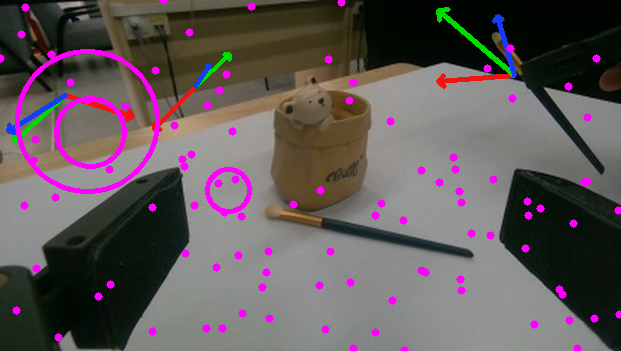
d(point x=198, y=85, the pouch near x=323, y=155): 1471 millimeters.
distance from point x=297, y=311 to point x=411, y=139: 251 millimeters.
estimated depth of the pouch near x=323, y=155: 237 millimeters.
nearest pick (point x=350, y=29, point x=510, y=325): Point x=510, y=325.
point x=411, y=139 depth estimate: 369 millimeters.
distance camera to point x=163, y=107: 2227 millimeters.
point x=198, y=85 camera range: 1534 millimeters.
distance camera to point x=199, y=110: 2196 millimeters.
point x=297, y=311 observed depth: 190 millimeters.
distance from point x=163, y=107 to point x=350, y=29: 1376 millimeters.
